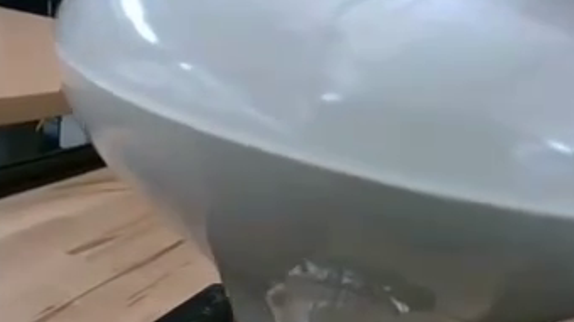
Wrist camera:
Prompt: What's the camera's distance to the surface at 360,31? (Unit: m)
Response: 0.061

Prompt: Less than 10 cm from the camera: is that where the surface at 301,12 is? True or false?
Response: true

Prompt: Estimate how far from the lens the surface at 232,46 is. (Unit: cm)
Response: 6.2

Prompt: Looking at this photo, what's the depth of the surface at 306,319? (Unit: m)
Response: 0.074

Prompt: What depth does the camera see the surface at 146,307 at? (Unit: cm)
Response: 29.8

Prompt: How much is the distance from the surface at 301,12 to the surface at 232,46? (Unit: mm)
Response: 9

